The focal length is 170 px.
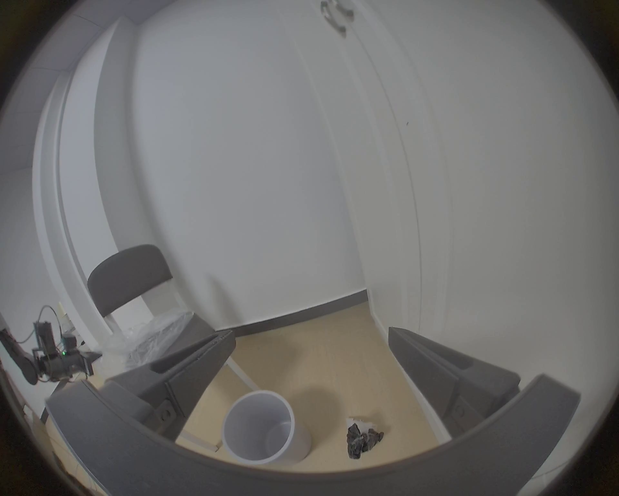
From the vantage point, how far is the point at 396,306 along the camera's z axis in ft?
1.416

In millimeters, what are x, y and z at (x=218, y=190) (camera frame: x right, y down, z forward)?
(-454, -291, 742)

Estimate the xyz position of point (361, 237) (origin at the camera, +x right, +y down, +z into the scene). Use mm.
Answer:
(184, -42, 579)

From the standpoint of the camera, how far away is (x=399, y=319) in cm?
42.4

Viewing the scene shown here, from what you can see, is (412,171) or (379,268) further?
(379,268)

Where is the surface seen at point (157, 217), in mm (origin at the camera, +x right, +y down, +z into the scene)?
(-878, -179, 742)

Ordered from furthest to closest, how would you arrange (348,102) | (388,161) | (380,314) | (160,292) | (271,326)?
(271,326) > (160,292) > (380,314) > (348,102) > (388,161)

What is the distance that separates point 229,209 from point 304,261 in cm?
47.6

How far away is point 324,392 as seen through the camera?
0.555 metres

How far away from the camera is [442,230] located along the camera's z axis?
189mm

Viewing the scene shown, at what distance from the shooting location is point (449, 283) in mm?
198

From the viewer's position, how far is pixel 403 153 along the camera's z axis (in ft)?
0.693

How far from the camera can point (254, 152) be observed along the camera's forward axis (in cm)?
70.2

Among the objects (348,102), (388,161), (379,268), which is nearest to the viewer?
(388,161)

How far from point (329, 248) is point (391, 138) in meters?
0.682

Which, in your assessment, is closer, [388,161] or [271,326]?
[388,161]

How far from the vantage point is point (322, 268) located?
913 mm

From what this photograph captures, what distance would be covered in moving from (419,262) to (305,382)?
705mm

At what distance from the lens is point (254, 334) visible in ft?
3.337

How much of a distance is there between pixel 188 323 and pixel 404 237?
2.471 feet

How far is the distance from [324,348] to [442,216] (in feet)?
2.681

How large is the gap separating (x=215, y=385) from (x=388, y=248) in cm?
105.2

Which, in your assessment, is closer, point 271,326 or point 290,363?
point 290,363
